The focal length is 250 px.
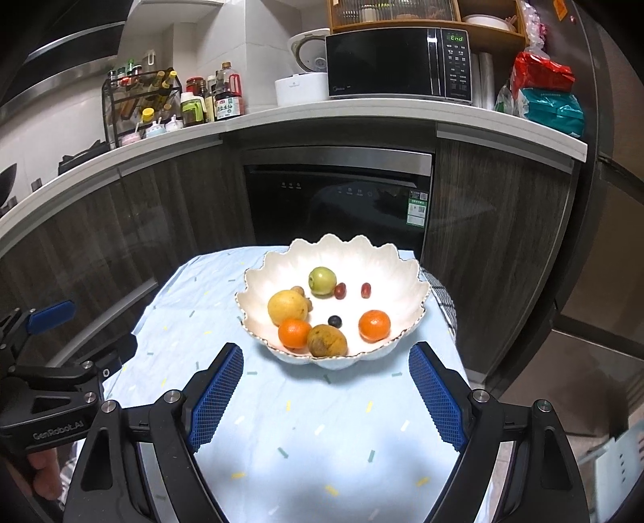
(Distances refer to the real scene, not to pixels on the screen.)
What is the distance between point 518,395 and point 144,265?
3.662ft

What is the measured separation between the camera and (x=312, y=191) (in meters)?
0.657

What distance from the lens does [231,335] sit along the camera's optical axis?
0.367 m

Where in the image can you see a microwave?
(399,64)

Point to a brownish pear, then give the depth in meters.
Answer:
(327, 341), 0.273 meters

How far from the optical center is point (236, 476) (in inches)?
7.40

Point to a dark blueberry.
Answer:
[334,321]

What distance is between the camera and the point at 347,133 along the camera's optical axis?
513 mm

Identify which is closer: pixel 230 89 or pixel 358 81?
pixel 358 81

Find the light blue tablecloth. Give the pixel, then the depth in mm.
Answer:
(306, 423), 249 mm

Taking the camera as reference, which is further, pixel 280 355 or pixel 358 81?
pixel 358 81

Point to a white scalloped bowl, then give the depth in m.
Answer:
(403,278), 0.393 m

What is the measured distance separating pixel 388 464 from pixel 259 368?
20.7 cm

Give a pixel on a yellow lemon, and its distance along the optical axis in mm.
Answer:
(287, 307), 337 mm

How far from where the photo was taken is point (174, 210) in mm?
614

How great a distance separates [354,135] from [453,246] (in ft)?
1.134

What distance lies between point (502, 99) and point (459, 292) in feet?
2.032

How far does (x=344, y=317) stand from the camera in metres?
0.382

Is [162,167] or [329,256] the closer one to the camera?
[329,256]

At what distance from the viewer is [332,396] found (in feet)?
0.913

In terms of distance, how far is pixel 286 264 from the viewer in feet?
1.471

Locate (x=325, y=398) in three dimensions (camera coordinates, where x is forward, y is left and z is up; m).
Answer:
(0.276, 0.001, -0.147)

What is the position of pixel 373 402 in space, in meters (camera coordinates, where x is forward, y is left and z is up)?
(0.265, -0.057, -0.149)
